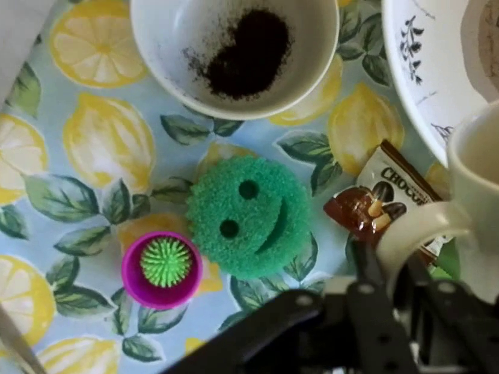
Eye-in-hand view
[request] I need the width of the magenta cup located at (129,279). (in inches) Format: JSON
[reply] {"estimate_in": 2.3}
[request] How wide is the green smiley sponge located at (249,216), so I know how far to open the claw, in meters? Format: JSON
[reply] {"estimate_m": 0.095}
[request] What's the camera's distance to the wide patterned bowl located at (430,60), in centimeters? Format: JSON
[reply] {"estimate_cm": 34.6}
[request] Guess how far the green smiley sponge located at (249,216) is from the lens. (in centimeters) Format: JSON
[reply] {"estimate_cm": 34.4}
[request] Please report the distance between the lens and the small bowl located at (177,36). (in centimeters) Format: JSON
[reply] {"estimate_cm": 35.1}
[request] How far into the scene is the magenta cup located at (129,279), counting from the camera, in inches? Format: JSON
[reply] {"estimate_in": 13.1}
